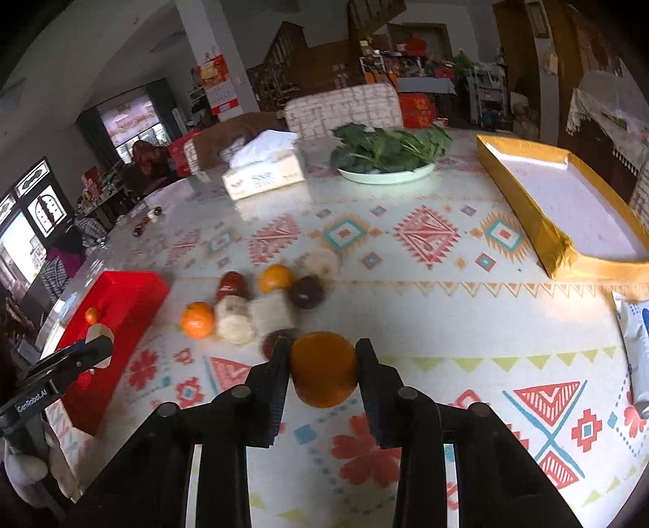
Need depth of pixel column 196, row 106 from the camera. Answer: 2139 millimetres.
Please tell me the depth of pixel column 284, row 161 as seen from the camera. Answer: 377 millimetres.
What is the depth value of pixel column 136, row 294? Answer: 310 millimetres.
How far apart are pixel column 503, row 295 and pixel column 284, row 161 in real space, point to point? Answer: 365 millimetres.
